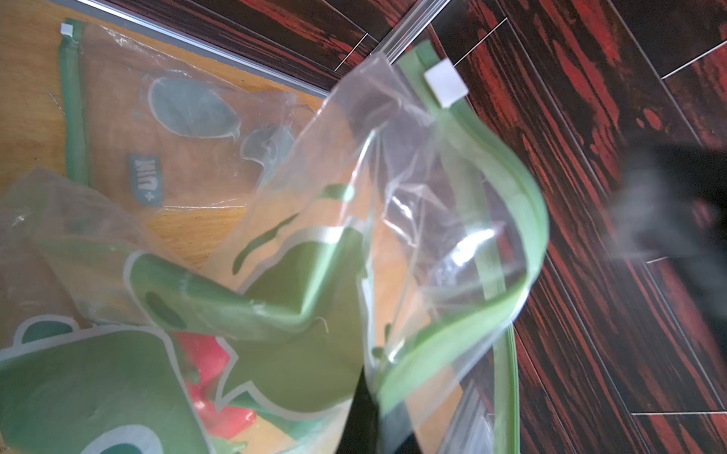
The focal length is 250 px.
The surface at (605, 385) or the surface at (170, 79): which one is nearer the camera?
=> the surface at (170, 79)
Judging from the image, how far is the surface at (537, 30) from the surface at (605, 385)? Roughly is fine.
=> about 600mm
What's the distance between the surface at (396, 53) and the surface at (170, 67)? Roughly is fine.
=> about 440mm
